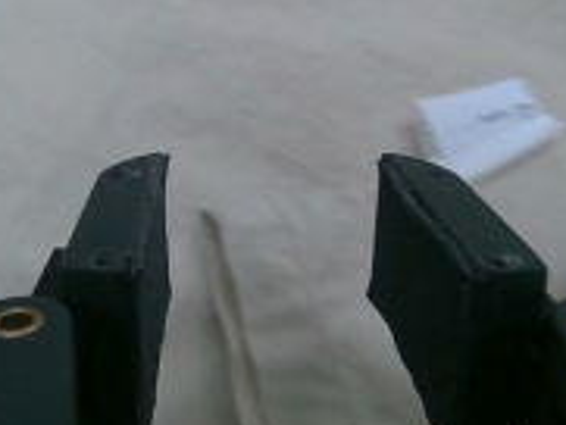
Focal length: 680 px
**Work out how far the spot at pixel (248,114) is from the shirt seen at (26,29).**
~63 mm.

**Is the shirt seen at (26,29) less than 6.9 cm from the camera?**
Nope.

